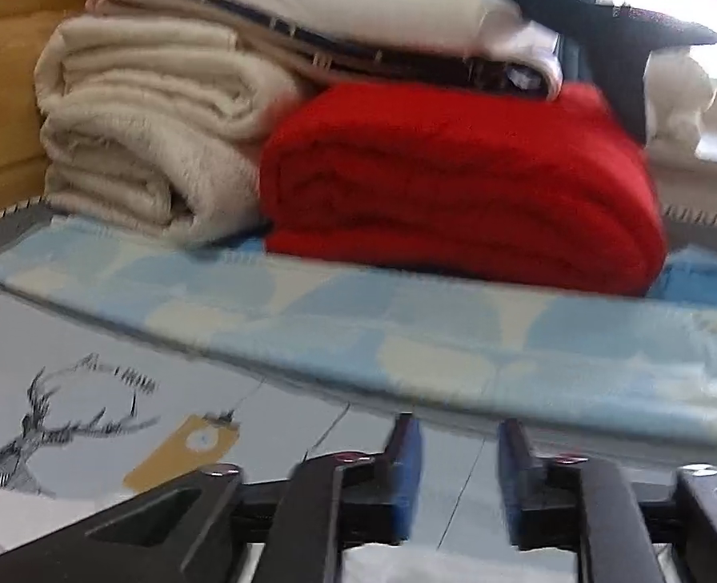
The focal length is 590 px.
Camera distance of the spot at (702,561) in centimetres?
6.5
depth from camera for the spot at (260,185)
(Unit: centimetres)
88.3
How far away does the spot at (418,360) sit from the point where this was shot in centimetres?
63.3
Distance of the spot at (80,108) relative to the spot at (386,393) in centimetres?
81.7
Tell me whether the spot at (386,393) is closer to the camera than the spot at (342,221). Answer yes or no.
Yes
depth of the spot at (189,307)
(Unit: centimetres)
75.5
